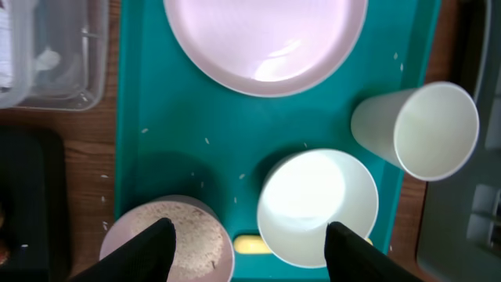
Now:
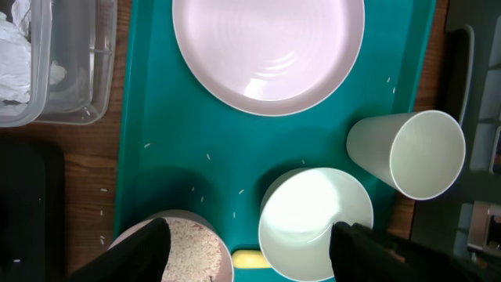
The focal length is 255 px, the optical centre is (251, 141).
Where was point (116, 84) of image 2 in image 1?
[111, 69]
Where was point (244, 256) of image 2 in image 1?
[246, 241]
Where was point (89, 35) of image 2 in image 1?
[80, 19]
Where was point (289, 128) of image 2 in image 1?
[290, 109]
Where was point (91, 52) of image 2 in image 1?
[84, 36]
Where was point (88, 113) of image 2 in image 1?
[85, 99]
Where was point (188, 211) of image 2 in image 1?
[188, 196]
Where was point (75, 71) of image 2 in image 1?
[68, 57]
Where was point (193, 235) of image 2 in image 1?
[194, 220]
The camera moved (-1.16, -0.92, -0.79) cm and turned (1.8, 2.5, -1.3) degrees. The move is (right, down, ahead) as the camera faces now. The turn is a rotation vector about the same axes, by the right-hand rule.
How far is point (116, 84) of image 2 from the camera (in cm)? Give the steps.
Same point in image 1: (111, 69)
Lens distortion: small
Without the rotation = (111, 69) rotated by (-1.8, -2.5, 1.3) degrees = (99, 73)
Disparity in x = 99 − 116 = -17 px
Pixels from centre = 99 − 251 = -152 px
Depth = (focal length × move right − pixels from centre × move ahead) / disparity = (255 × (-1.16) − (-152) × (-0.79)) / (-17) = (-295.8 − 120.08) / (-17) = -415.88 / (-17) = 24.5 cm
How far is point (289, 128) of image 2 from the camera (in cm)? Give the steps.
Same point in image 1: (290, 109)
Lens distortion: small
Without the rotation = (290, 109) rotated by (-1.8, -2.5, 1.3) degrees = (279, 118)
Disparity in x = 279 − 289 = -10 px
Pixels from centre = 279 − 251 = 28 px
Depth = (focal length × move right − pixels from centre × move ahead) / disparity = (255 × (-1.16) − 28 × (-0.79)) / (-10) = (-295.8 − (-22.12)) / (-10) = -273.68 / (-10) = 27.4 cm
